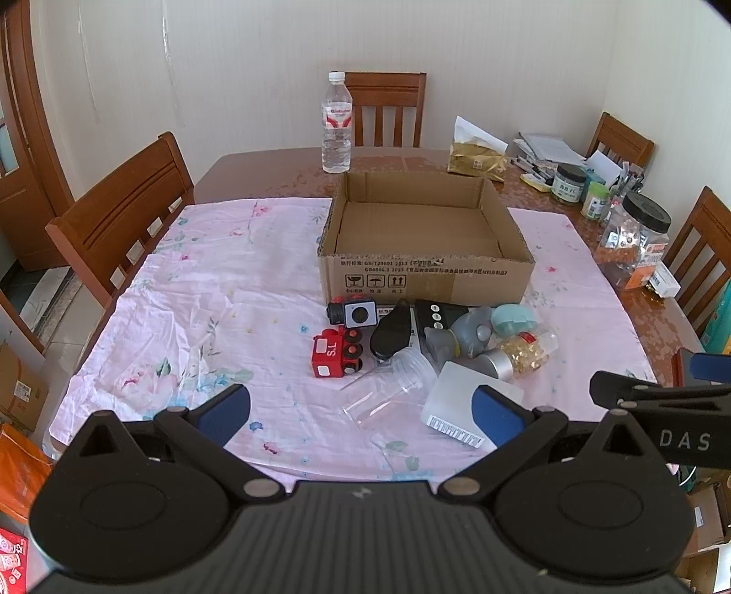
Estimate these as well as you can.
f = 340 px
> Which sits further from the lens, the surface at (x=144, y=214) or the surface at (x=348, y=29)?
The surface at (x=348, y=29) is further away.
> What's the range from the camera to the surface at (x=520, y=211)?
Around 594 mm.
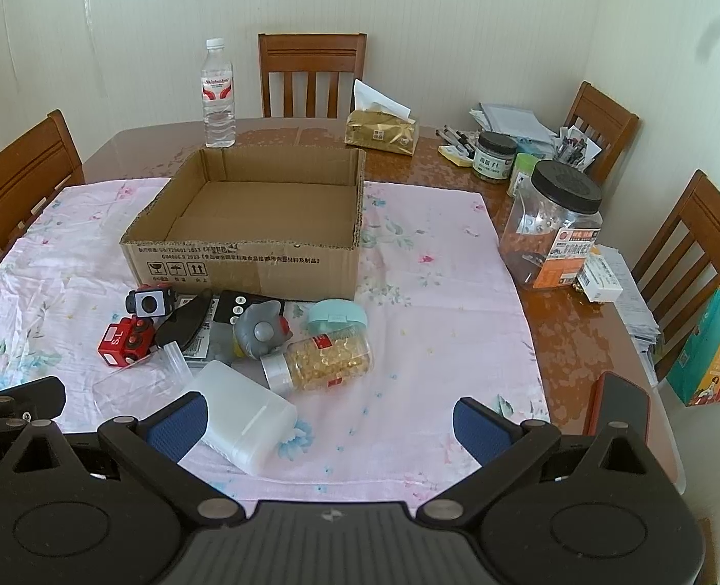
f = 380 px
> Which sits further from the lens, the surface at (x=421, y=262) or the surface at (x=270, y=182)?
The surface at (x=270, y=182) is further away.
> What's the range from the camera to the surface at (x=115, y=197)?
Around 534 mm.
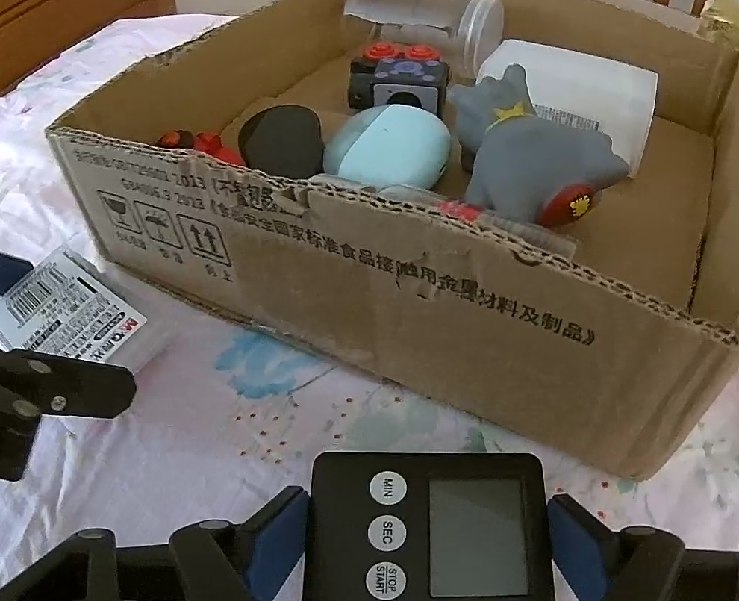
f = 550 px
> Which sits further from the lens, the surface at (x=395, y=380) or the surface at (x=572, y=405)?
The surface at (x=395, y=380) is further away.
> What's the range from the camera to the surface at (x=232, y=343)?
Around 211 mm.
